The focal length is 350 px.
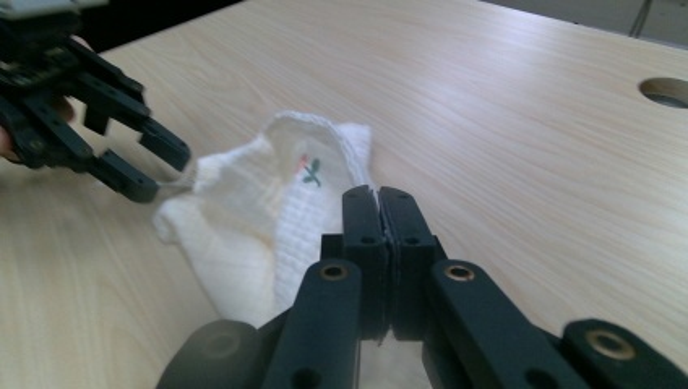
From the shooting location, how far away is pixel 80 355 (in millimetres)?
193

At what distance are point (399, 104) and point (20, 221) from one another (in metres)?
0.325

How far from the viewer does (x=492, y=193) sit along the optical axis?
24.6 centimetres

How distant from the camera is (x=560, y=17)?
1.288m

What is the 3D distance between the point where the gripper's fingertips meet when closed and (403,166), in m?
0.167

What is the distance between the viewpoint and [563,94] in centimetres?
31.6

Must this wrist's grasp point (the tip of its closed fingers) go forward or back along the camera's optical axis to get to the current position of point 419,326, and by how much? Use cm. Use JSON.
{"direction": "back", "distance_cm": 3.5}

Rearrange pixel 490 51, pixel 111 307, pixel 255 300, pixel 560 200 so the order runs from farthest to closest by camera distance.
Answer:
pixel 490 51, pixel 560 200, pixel 111 307, pixel 255 300

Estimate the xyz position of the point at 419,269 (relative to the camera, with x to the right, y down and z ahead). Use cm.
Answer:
(1.7, 1.7, 7.7)

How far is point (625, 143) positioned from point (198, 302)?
0.323m

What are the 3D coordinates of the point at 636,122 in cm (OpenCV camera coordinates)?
(23.6, -5.8, 28.1)

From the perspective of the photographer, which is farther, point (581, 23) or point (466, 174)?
point (581, 23)

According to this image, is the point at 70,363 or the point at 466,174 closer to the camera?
the point at 70,363

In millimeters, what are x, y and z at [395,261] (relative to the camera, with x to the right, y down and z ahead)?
(12, 15, 79)

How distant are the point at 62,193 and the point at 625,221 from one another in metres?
0.415

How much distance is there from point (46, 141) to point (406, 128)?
9.93 inches

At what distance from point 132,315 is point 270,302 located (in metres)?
0.090

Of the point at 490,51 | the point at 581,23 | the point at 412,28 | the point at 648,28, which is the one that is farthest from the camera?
the point at 581,23

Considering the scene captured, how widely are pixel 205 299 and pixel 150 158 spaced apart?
16.4 centimetres

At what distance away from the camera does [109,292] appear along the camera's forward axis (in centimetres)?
21.9

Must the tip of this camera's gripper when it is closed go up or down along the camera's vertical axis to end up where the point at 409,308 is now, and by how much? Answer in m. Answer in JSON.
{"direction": "down", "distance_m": 0.019}

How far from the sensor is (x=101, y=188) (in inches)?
11.33

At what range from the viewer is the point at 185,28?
0.518 metres

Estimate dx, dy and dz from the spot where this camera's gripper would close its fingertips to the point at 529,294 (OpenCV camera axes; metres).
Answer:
(0.094, 0.049, 0.082)

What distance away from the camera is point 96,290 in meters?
0.220

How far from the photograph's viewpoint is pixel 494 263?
20.9 centimetres

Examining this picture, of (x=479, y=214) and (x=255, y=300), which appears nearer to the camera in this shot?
(x=255, y=300)
